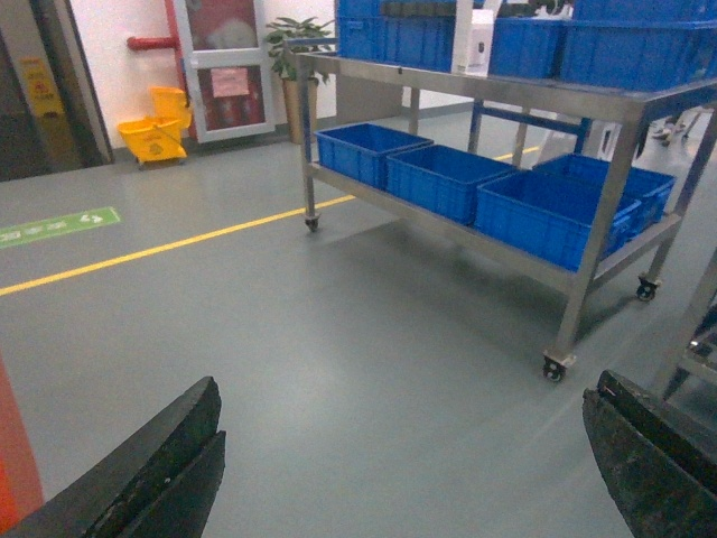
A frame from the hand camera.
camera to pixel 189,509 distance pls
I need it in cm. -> Estimated at 9cm.
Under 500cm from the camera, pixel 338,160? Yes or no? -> yes
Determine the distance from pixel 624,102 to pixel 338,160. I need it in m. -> Approximately 1.29m.
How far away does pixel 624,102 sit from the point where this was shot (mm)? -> Approximately 1087mm.
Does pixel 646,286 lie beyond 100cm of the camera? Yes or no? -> yes
